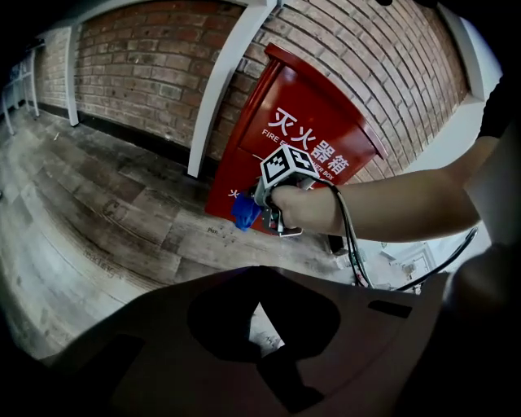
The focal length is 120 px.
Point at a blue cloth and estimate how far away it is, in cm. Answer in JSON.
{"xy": [245, 208], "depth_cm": 33.9}
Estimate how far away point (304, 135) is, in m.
0.236
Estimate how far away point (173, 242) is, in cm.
36.2
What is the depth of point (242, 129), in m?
0.241
